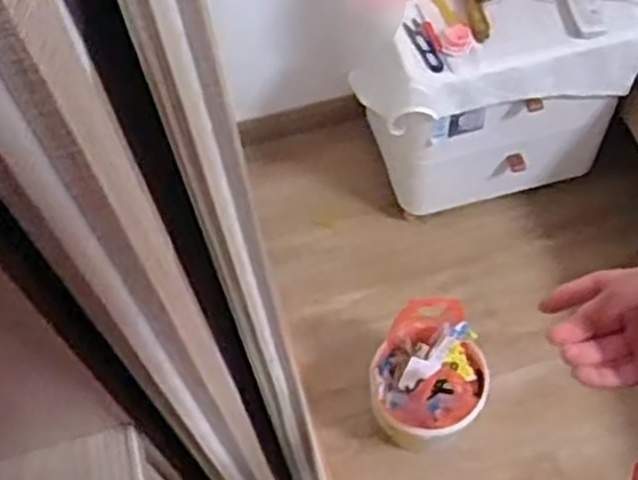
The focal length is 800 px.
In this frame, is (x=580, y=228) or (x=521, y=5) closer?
(x=521, y=5)

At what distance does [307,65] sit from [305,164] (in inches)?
10.45

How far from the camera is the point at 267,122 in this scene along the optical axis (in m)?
1.76

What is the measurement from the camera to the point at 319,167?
72.26 inches

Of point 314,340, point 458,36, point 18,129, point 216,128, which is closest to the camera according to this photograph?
point 18,129

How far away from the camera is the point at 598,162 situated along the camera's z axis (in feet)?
5.37

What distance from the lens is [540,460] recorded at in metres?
1.42

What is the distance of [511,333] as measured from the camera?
5.122 ft

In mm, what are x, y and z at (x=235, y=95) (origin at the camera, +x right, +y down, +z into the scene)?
(-172, -298, 1688)

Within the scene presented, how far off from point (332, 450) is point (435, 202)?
534 millimetres

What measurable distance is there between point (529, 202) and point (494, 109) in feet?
1.25

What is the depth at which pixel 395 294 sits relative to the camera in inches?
62.73

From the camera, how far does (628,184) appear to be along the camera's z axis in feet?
5.47

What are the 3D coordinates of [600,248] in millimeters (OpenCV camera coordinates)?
(616, 19, 1730)

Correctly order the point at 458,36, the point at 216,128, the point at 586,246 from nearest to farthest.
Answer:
the point at 216,128 → the point at 458,36 → the point at 586,246

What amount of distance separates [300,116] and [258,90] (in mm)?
111

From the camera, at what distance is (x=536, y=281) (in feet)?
5.26

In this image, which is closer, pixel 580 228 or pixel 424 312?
pixel 424 312

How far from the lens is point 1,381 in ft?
1.18

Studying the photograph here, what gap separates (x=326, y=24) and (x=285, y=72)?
0.15 metres

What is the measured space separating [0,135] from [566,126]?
1375mm

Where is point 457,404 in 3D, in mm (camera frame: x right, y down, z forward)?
(227, 269, 1298)

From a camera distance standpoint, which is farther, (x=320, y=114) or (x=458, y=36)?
(x=320, y=114)
